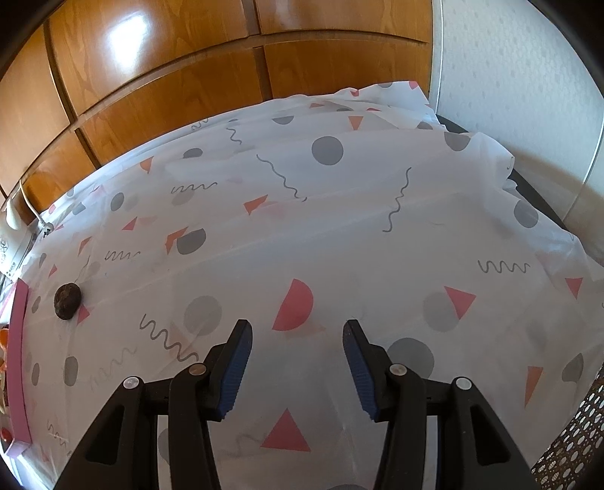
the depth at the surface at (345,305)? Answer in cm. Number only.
14.4
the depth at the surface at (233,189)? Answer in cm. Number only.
23.5
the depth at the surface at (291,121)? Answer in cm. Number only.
26.8
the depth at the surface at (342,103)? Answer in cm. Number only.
31.0
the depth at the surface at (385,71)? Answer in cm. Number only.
33.1
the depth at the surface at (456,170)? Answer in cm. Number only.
17.6
